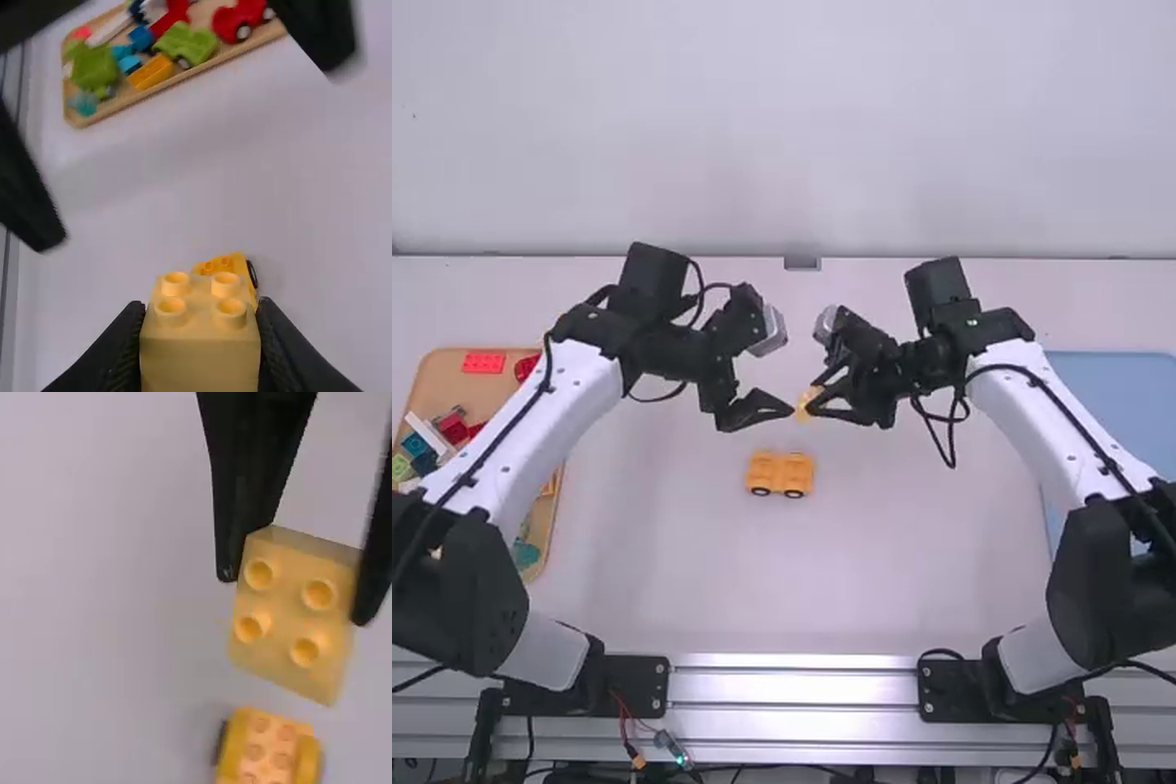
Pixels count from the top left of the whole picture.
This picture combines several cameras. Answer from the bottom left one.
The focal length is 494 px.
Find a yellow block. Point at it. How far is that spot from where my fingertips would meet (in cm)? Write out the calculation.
Where the fingertips would meet: at (206, 700), depth: about 9.5 cm
Yellow block: at (295, 611), depth: about 12.5 cm
Ahead = object depth - fingertip depth = 12.5 - 9.5 = 3.0 cm
Right of the fingertips: about 2.3 cm
Down from the fingertips: about -1.1 cm
Straight-line distance = sqrt(ahead^2 + right^2 + down^2) = sqrt(3.0^2 + 2.3^2 + (-1.1)^2) = 3.9 cm
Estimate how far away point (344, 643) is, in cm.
12.4
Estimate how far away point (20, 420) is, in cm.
42.7
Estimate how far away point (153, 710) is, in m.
0.32
